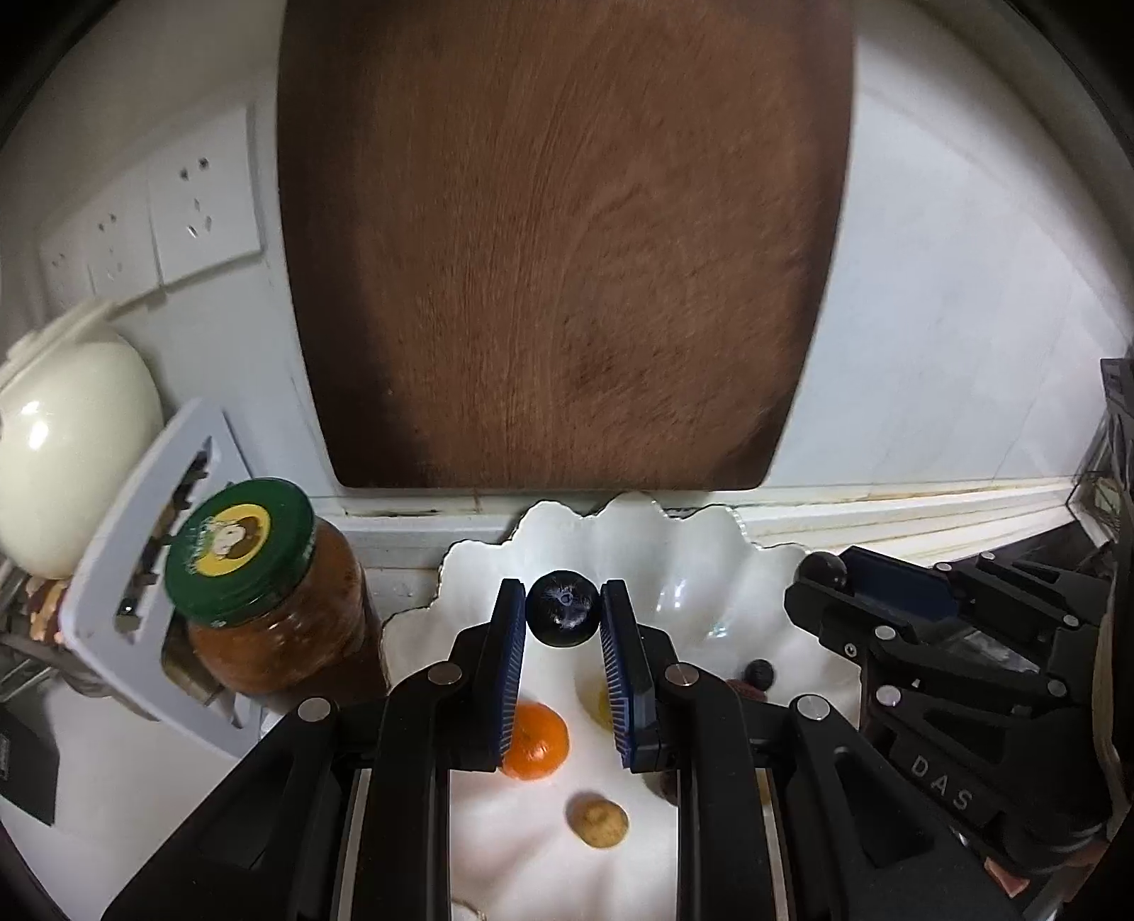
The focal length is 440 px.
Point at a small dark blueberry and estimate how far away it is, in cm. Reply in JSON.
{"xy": [562, 618], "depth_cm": 11.3}
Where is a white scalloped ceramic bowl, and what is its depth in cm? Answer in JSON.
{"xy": [709, 560], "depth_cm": 28.5}
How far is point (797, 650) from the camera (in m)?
0.240
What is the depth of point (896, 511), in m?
0.328
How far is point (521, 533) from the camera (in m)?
0.270
